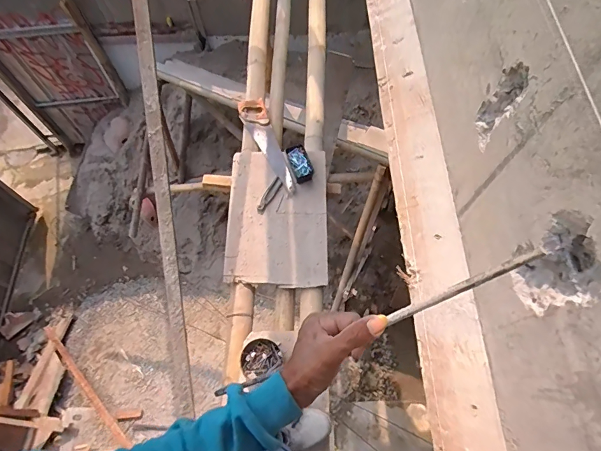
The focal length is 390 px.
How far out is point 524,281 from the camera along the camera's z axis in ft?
1.591

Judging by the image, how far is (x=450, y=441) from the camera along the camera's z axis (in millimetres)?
557

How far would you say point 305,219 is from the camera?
1456mm

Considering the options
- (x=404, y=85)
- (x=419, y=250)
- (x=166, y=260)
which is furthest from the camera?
(x=166, y=260)

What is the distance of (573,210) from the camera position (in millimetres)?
395

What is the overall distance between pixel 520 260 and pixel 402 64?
64.4 centimetres

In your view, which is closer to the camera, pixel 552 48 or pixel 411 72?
pixel 552 48

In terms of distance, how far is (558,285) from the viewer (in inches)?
17.58

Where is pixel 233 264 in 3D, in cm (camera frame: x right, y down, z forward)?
(-23.8, 13.8, 139.9)

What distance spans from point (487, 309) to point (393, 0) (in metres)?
0.722

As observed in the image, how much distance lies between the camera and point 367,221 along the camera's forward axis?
2.856 metres

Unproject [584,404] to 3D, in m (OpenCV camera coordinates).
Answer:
(0.277, 0.174, 0.382)

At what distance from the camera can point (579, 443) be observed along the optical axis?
38.7 centimetres

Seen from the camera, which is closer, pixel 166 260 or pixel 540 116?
pixel 540 116

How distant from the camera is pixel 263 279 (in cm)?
136.5

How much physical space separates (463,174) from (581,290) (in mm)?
288

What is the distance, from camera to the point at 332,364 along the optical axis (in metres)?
0.379

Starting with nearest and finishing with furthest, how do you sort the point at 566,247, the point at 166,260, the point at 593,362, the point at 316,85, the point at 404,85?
the point at 593,362 < the point at 566,247 < the point at 404,85 < the point at 166,260 < the point at 316,85

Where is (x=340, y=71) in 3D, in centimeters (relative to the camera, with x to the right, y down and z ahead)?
(22.8, -86.7, 220.4)

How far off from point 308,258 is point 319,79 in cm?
78.4

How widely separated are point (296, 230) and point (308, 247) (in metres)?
0.077

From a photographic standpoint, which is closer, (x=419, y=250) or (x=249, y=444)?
(x=249, y=444)

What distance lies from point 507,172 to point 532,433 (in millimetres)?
321
